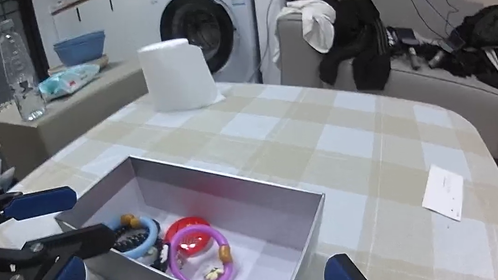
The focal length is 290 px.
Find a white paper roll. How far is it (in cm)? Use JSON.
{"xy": [179, 79], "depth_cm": 48.5}
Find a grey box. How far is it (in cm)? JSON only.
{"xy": [269, 224], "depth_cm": 22.2}
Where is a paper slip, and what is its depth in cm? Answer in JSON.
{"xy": [444, 188], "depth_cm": 24.0}
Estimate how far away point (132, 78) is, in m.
0.64
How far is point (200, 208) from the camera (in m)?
0.25
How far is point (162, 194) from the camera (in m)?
0.27
